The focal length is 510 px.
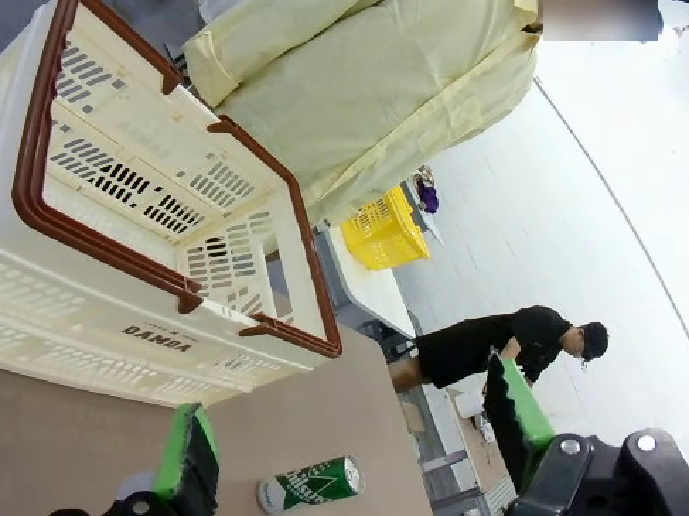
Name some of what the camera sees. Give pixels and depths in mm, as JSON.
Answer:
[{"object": "can", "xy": [309, 484], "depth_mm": 601}, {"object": "basket", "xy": [3, 306], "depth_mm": 303}]

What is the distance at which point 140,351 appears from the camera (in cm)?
40.9

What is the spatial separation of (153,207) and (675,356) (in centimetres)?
419.4

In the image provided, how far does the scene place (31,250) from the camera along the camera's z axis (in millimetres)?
269

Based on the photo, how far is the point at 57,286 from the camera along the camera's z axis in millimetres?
303

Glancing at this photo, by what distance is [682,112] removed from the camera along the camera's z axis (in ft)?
12.923

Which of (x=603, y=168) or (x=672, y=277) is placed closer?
(x=672, y=277)

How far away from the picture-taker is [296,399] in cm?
83.3

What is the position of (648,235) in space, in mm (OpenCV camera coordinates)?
(2616, -176, 3875)

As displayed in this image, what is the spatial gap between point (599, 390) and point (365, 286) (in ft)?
10.326

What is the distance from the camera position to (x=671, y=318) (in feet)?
11.818

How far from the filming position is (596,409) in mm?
3704

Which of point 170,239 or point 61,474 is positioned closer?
point 61,474

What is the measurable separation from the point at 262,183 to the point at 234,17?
1.045ft

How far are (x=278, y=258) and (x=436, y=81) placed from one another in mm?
400

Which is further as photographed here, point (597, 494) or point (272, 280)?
point (272, 280)

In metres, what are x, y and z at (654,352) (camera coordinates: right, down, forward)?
(2.522, 0.778, 3.601)

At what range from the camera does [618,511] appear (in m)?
0.085
